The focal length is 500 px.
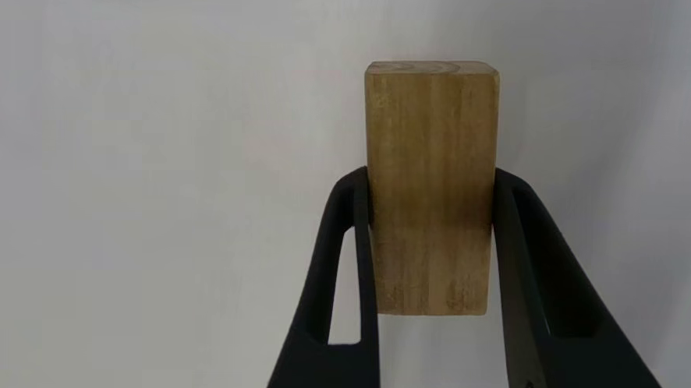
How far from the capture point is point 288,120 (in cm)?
15.9

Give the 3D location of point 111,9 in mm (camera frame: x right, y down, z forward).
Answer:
(-70, -55, 160)

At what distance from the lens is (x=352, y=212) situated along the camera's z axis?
0.12 meters

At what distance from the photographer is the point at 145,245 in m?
0.18

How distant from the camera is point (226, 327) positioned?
186 mm

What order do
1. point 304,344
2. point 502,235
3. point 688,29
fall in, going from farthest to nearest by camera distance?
point 688,29
point 502,235
point 304,344

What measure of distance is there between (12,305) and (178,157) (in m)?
0.10

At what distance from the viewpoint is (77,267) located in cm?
19.1

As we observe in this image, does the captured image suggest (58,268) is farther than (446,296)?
Yes

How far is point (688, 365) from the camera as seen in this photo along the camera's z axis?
0.15 meters

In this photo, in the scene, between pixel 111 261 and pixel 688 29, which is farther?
pixel 111 261

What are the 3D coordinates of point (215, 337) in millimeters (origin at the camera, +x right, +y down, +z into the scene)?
(-47, 53, 189)

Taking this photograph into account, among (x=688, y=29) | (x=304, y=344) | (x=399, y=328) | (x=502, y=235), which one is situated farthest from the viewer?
(x=399, y=328)

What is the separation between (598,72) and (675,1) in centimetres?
2.6

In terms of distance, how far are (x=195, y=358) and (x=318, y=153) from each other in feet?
0.31

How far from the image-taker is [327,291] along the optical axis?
3.63 inches

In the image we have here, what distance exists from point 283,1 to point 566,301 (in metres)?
0.11

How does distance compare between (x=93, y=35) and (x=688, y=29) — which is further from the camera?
(x=93, y=35)

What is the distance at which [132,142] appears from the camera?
0.563 ft

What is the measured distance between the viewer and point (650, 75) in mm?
133

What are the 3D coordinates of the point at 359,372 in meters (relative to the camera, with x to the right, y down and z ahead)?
(0.002, 0.026, 0.073)
